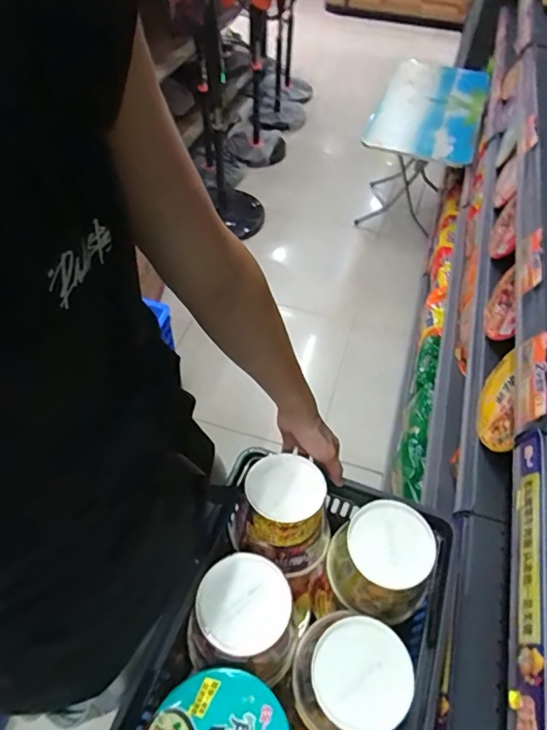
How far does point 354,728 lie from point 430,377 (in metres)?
1.070

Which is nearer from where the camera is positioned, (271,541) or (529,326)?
(271,541)

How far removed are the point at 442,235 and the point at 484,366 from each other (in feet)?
3.744

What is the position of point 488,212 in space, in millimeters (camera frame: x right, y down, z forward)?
(573, -405, 1311)

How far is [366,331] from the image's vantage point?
2.389m

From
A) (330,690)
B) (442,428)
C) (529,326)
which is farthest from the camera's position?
(442,428)

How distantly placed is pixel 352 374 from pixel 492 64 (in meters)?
1.572

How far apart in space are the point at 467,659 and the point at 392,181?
223.1cm

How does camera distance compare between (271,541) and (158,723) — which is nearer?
(158,723)

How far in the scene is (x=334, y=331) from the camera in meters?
2.247

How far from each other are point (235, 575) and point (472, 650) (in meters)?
0.347

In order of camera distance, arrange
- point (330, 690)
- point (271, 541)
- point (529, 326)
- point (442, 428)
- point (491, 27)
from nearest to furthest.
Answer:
point (330, 690)
point (271, 541)
point (529, 326)
point (442, 428)
point (491, 27)

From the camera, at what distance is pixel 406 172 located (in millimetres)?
2314

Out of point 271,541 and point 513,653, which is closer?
point 513,653

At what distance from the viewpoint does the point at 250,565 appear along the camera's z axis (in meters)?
0.562

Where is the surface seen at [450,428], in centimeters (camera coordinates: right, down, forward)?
(40.4, 14.5, 112.3)

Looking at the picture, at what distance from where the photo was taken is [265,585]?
0.551 metres

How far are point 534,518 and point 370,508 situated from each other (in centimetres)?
18.0

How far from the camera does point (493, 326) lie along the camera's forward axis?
0.964 meters

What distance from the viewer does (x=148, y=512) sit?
423mm

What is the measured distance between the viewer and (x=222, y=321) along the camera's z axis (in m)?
0.495

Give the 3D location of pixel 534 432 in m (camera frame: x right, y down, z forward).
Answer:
(0.297, 0.077, 0.559)

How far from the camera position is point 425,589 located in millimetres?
648
